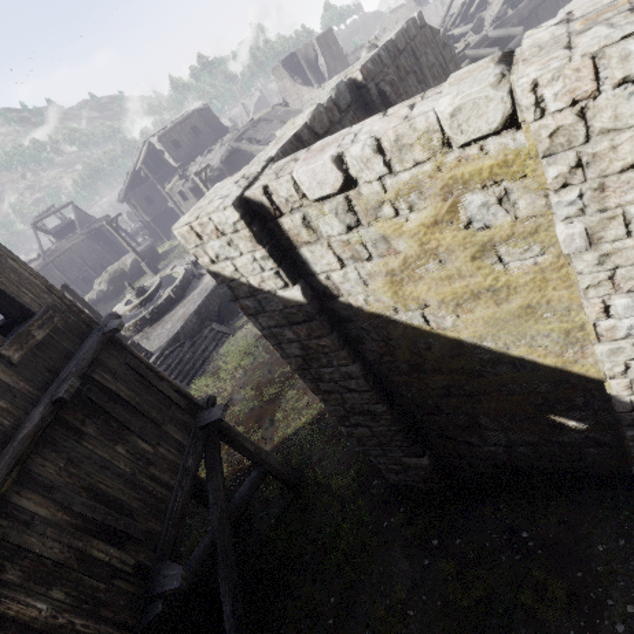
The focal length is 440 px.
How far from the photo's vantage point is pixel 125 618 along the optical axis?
21.7ft

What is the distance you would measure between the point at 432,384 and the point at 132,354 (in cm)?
602

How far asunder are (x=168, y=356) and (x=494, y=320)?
18712 millimetres

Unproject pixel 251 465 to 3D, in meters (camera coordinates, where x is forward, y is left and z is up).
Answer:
(14.70, 2.06, -4.87)

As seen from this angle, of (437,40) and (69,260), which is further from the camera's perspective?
(69,260)

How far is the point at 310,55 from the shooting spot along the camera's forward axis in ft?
170

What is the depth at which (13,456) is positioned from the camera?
6.37 metres

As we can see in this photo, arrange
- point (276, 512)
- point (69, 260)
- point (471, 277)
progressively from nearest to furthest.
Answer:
point (471, 277)
point (276, 512)
point (69, 260)

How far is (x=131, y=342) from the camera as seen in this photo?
69.8 feet

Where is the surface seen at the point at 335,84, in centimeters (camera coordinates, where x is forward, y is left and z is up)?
(818, -38, 434)

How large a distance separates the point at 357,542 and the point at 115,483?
502 centimetres

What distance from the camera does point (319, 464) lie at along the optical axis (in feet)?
41.5

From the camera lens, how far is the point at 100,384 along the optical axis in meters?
8.26

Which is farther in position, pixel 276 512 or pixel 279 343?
pixel 276 512

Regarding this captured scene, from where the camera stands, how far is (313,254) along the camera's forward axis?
5911mm

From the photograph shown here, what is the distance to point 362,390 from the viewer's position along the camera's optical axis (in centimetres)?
726

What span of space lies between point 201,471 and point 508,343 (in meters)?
12.6

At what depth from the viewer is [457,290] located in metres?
5.29

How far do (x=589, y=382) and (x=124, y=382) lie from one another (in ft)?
26.0

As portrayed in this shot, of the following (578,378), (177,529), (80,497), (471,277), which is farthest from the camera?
(177,529)

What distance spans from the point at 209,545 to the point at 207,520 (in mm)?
5198

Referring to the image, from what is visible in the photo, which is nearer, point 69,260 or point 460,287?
point 460,287

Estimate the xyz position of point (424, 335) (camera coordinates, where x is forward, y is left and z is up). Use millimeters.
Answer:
(6104, -1547, -261)
